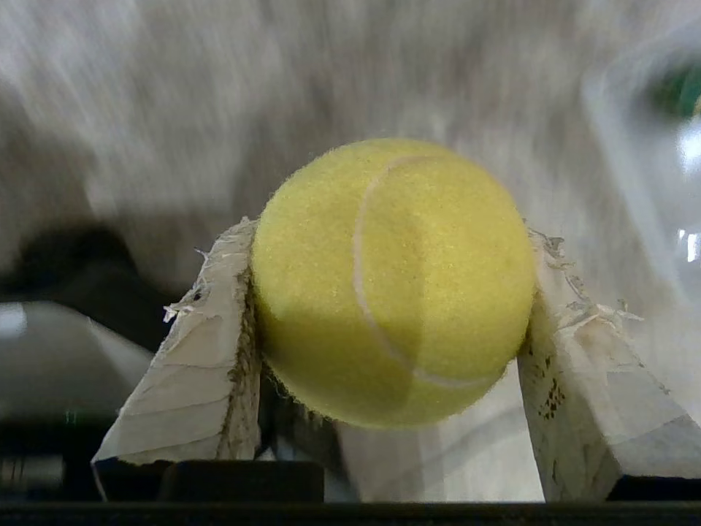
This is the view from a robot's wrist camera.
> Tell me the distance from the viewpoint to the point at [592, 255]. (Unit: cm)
~54.0 cm
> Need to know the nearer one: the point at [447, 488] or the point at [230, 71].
The point at [230, 71]
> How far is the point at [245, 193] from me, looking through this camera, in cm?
~53.5 cm
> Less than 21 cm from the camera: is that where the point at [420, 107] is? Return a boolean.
False
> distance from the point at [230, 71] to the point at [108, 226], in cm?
~23.6 cm
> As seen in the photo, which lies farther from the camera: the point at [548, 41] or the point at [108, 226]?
The point at [108, 226]
